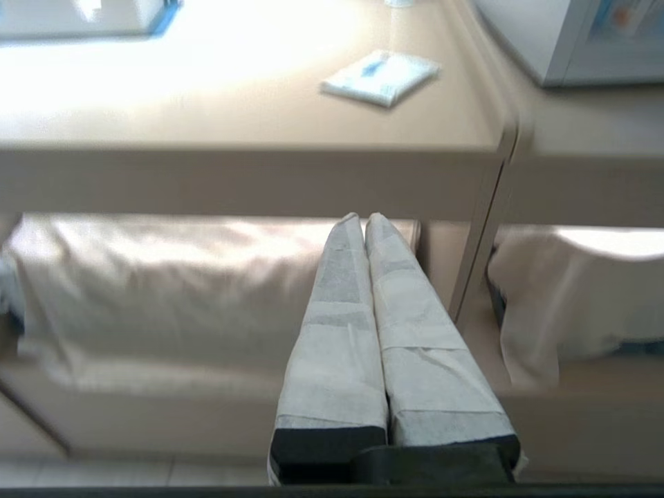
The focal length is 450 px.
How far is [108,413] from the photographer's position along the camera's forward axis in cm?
92.1

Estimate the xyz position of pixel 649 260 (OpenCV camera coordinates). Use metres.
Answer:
(0.491, 0.018, 0.700)

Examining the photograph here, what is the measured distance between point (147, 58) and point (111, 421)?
2.433ft

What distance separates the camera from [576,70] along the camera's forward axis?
515 mm

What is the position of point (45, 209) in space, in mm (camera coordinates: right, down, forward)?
(-337, -46, 525)

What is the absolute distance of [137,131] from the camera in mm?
474

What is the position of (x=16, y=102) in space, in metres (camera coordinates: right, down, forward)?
(-0.374, -0.174, 0.529)

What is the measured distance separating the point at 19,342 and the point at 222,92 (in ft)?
2.15

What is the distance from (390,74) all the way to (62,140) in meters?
0.38

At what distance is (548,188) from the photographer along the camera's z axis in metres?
0.48

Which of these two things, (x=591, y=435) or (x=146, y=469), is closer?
(x=591, y=435)

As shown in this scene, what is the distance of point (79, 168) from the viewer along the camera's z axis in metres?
0.48

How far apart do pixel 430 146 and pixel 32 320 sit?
789 mm

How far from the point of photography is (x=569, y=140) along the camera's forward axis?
17.99 inches

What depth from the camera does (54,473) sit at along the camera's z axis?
1079mm

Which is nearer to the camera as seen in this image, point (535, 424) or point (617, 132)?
point (617, 132)

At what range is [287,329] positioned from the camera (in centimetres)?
78.7

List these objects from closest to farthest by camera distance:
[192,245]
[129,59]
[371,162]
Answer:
1. [371,162]
2. [129,59]
3. [192,245]

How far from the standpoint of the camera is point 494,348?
857 mm

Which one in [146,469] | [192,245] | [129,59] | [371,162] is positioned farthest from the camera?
[146,469]

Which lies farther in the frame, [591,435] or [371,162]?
[591,435]

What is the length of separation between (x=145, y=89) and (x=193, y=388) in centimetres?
51.9

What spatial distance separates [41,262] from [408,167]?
2.236 feet
